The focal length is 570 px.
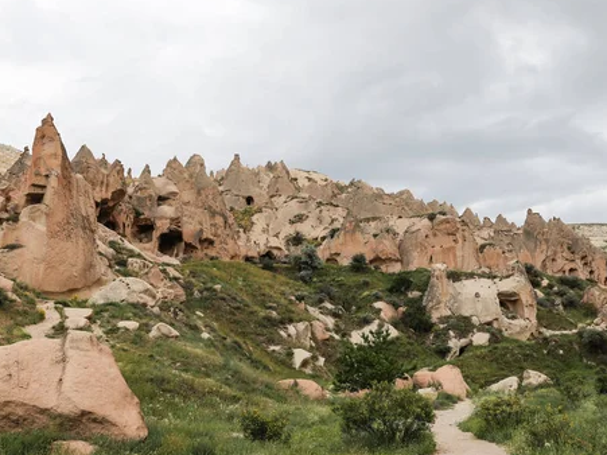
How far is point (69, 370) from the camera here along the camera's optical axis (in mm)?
11803

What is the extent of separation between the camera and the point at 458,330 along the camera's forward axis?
148ft

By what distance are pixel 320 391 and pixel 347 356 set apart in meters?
3.20

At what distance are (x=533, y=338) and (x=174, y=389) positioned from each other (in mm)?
35333

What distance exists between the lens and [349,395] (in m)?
25.9

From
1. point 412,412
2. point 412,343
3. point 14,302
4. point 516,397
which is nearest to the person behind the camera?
point 412,412

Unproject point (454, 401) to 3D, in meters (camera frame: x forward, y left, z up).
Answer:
(26.71, -7.07, -8.18)

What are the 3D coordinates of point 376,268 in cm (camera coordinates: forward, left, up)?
(6481, -823, -467)

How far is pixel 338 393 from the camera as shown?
27095 millimetres

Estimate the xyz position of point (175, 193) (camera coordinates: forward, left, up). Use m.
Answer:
(55.24, 12.27, 3.28)

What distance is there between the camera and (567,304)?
55.2 metres

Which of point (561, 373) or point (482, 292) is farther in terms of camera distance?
point (482, 292)

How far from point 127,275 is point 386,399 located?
22.2 metres

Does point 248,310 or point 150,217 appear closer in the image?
point 248,310

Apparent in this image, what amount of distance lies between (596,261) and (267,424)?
7811cm

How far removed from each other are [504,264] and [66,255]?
51.6m

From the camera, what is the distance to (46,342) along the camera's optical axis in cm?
1248

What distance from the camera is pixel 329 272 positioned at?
5891cm

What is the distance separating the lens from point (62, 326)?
21.8 metres

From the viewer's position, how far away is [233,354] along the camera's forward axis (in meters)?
27.8

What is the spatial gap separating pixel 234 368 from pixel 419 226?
156 feet

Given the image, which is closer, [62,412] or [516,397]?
[62,412]

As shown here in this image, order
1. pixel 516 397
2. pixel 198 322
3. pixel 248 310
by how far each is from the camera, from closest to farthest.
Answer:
pixel 516 397 → pixel 198 322 → pixel 248 310
